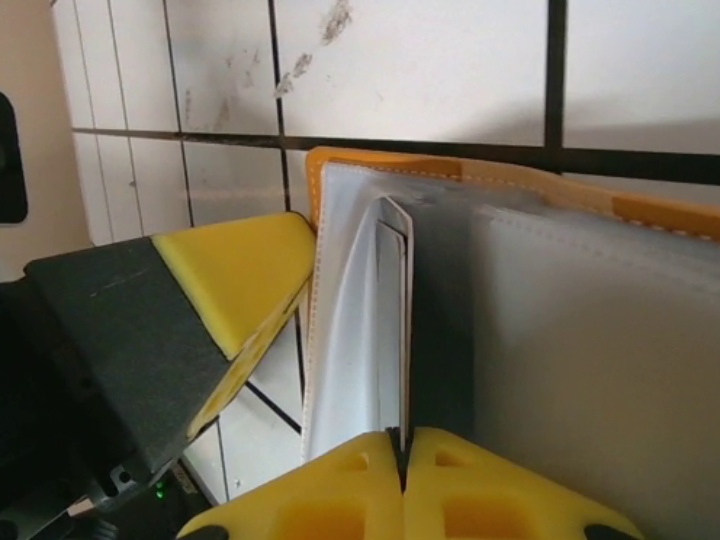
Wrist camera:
range to pixel [160, 372]:
143 mm
pixel [365, 45] behind pixel [517, 141] (depth):
31 mm
est. distance pixel [183, 320] to pixel [160, 372]:
14 mm
viewer distance to pixel [607, 129]:
83 mm
shallower of pixel [524, 5] and pixel [183, 320]:
Pixel [524, 5]
depth reading for pixel [675, 192]:
76 mm
measured distance pixel [517, 141] to pixel [365, 45]:
50 mm
